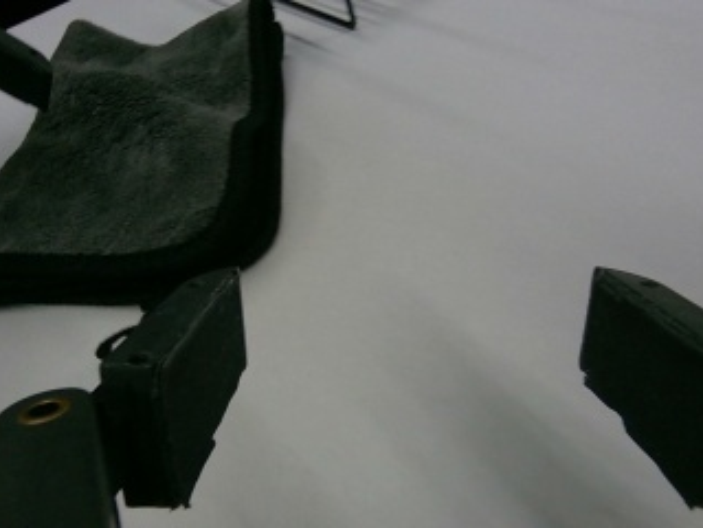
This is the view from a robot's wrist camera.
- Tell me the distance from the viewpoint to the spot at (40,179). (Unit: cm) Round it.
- 26 centimetres
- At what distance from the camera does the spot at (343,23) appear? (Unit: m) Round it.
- 0.32 metres
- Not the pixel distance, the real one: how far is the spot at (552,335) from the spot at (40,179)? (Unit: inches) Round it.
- 10 inches
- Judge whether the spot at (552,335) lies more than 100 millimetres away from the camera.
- yep
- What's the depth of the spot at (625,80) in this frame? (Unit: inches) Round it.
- 9 inches
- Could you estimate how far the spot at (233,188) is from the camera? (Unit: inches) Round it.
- 8 inches
